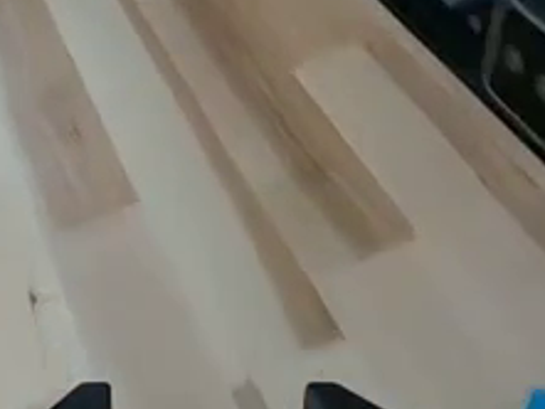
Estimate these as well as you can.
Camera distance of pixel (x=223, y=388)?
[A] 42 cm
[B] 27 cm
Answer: B
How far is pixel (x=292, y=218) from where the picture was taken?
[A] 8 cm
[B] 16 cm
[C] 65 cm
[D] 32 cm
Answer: D
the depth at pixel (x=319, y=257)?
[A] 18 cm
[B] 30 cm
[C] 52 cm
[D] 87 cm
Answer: B
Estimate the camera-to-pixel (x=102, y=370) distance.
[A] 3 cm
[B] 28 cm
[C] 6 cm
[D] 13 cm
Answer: B
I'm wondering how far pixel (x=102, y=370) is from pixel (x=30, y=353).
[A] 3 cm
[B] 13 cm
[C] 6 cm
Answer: A
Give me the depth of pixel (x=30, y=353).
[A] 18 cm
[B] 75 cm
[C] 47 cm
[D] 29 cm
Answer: D
